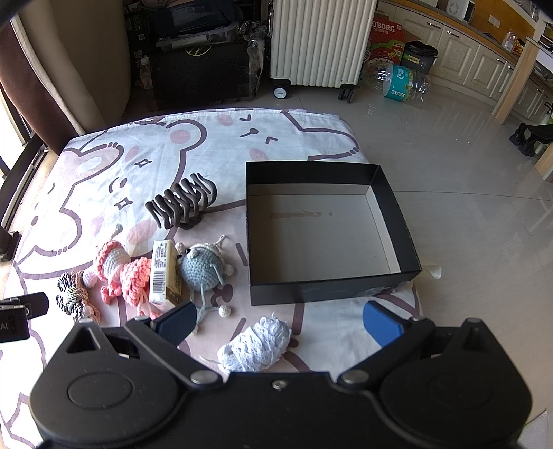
What's the depth of the bear-print sheet at (145, 145) in this frame (millimetres)? Tell me briefly.
About 458 millimetres.
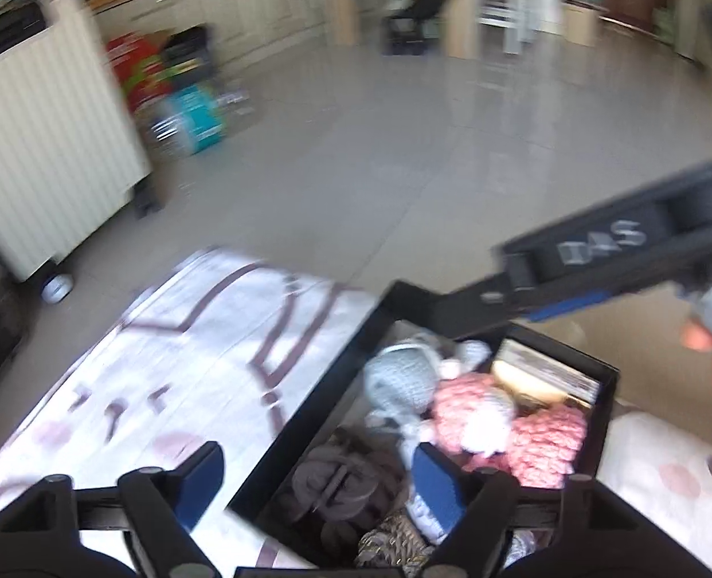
What's the depth of the matt black box at (600, 408) in this frame (millimetres)? Tell me briefly.
About 243 millimetres.
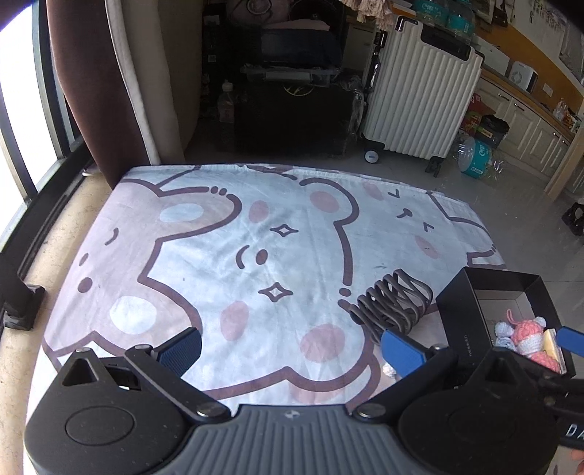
What's the depth of the white suitcase at (419, 106) in this frame (millimetres)? Tell me briefly.
About 714 millimetres.
